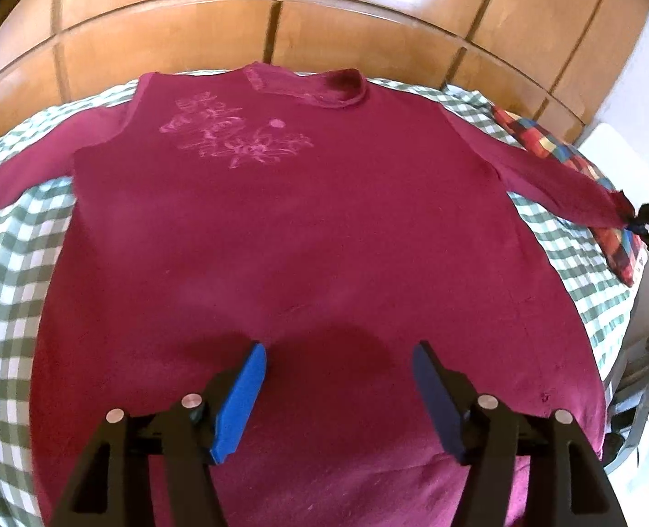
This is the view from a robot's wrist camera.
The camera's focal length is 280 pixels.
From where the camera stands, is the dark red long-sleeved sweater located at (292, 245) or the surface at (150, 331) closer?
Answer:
the surface at (150, 331)
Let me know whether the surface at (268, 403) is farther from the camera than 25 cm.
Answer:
no
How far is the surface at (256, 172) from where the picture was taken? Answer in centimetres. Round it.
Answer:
19 cm
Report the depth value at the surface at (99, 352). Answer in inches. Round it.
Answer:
4 in
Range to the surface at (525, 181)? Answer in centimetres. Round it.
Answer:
31 cm
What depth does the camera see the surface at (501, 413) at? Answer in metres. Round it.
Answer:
0.06 m
